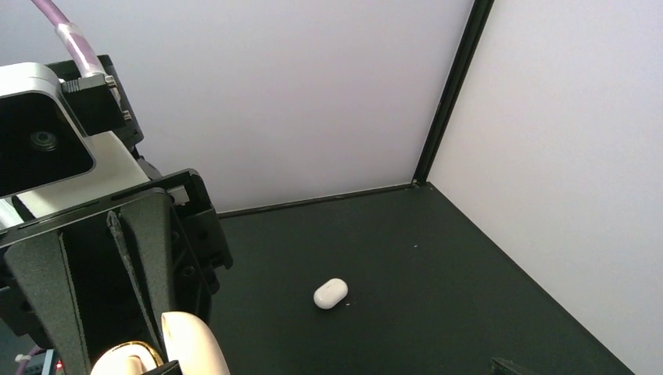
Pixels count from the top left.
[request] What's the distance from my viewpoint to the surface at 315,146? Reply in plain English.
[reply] By my estimate, the surface at 315,146 is 0.786 meters from the camera.
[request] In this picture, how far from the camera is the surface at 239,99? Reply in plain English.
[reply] The distance from the camera to the surface at 239,99 is 0.650 meters.
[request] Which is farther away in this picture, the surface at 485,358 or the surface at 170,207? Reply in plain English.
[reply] Of the surface at 485,358 and the surface at 170,207, the one sitting further away is the surface at 485,358.
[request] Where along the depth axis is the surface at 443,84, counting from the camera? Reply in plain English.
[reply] The surface at 443,84 has a depth from the camera of 0.833 meters.
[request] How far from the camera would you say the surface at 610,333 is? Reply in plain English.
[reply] The surface at 610,333 appears at a camera distance of 0.578 meters.
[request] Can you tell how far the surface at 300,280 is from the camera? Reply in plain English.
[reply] Along the camera's viewing axis, the surface at 300,280 is 0.617 meters out.
